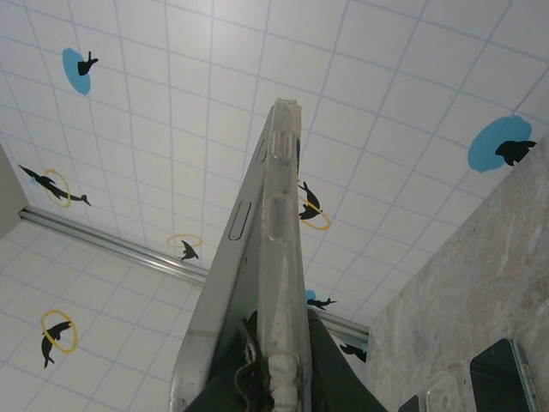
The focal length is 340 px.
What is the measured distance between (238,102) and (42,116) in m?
0.43

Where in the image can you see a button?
(240, 224)

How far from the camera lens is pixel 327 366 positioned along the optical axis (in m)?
0.06

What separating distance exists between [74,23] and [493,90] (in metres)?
0.59

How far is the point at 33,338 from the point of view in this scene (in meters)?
0.71

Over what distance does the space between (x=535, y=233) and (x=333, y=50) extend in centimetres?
31.7

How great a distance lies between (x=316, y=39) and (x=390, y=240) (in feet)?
1.23

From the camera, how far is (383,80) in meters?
0.43

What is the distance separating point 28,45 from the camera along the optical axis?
0.55 metres

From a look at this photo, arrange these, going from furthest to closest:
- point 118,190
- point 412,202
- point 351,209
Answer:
point 118,190 → point 351,209 → point 412,202

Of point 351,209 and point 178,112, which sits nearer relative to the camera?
point 178,112

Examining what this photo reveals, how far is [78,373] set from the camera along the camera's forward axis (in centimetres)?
68.3

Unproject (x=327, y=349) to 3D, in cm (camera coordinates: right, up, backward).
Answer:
(1.0, -3.0, -6.9)

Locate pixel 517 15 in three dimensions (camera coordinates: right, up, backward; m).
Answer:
(0.253, 0.201, -0.350)

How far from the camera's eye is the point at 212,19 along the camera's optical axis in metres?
0.44

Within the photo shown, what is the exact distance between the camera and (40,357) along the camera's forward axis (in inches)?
27.15

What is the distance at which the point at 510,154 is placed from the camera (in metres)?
0.45

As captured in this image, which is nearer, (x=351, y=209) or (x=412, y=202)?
(x=412, y=202)
